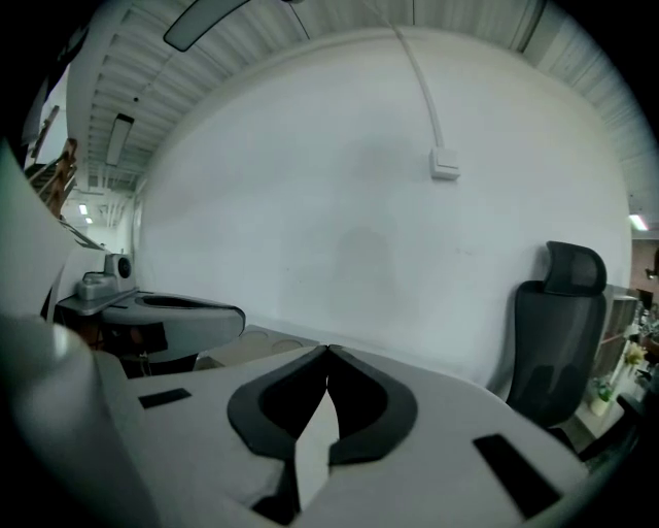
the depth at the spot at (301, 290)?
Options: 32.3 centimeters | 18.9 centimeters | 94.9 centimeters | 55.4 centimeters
55.4 centimeters
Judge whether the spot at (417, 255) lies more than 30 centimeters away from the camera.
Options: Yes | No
Yes
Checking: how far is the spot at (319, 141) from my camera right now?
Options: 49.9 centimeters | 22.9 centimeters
49.9 centimeters
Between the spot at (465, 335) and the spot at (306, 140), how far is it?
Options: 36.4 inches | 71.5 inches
36.4 inches
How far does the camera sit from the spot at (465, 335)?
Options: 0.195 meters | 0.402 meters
0.402 meters
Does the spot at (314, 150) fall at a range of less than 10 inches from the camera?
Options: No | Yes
No
